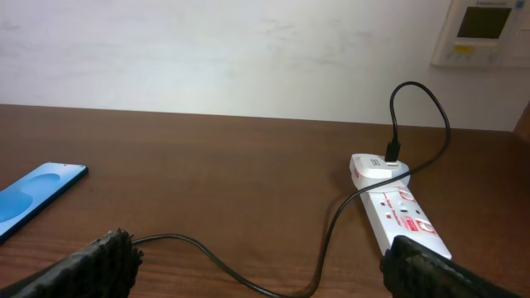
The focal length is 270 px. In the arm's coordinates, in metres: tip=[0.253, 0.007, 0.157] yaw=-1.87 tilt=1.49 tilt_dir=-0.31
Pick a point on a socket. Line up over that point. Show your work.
Socket: pixel (397, 210)
Going straight down, the gripper lands: below the picture
Gap right in the picture ~ 0.170 m
Gap up in the picture ~ 0.183 m
Picture right, in the arm's axes = (cos(yaw), sin(yaw)) = (cos(-1.87), sin(-1.87)) = (-0.295, -0.956)
Picture up, in the arm's axes = (-sin(yaw), cos(yaw)) = (0.956, -0.295)
Move = gap right * picture right + gap up * picture up = 0.170 * (-0.295, -0.956) + 0.183 * (0.956, -0.295) = (0.125, -0.217) m
Goal = tip + move = (0.253, 0.007) + (0.125, -0.217) = (0.378, -0.210) m
Length of the move = sqrt(0.125**2 + (-0.217)**2) = 0.250 m
Lined up before the move (within 0.02 m)? 0.250 >= 0.02, so no
